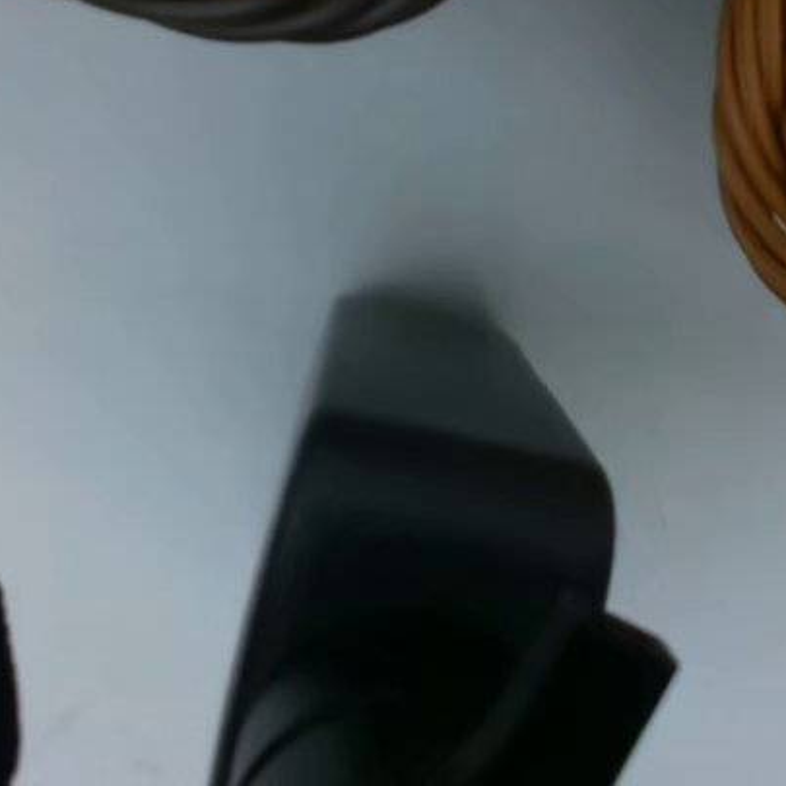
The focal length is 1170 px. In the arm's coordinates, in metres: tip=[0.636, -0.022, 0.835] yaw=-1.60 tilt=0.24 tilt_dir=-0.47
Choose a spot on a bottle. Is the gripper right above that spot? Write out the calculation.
Bottle: pixel (422, 517)
Where the gripper would land: (465, 626)
Offset right in the image ≈ -0.003 m
Offset up in the image ≈ 0.011 m
Image right, in the arm's axes = (cos(yaw), sin(yaw)) = (cos(-1.60), sin(-1.60)) = (-0.029, -1.000)
Image up, in the arm's axes = (-sin(yaw), cos(yaw)) = (1.000, -0.029)
Move = offset right × image right + offset up × image up = -0.003 × (-0.029, -1.000) + 0.011 × (1.000, -0.029) = (0.011, 0.003) m
Target = tip + move = (0.636, -0.022) + (0.011, 0.003) = (0.647, -0.019) m
Distance to move = √(0.011² + 0.003²) = 0.011 m
Lined up (within 0.02 m)? 0.011 < 0.02, so yes
